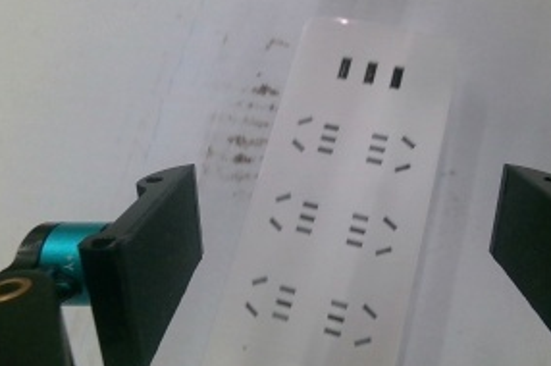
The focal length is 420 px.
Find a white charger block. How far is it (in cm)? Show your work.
Location: (299, 361)
Opposite edges: (250, 213), (418, 247)
Size in pixels = √((418 − 250)² + (247 − 213)²) = 171 px
True size ≈ 8.3 cm
Depth = focal length × true size ÷ size in pixels = 420 × 8.3 ÷ 171 = 20.4 cm
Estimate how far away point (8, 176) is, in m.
0.27
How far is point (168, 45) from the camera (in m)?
0.27
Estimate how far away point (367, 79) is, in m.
0.22
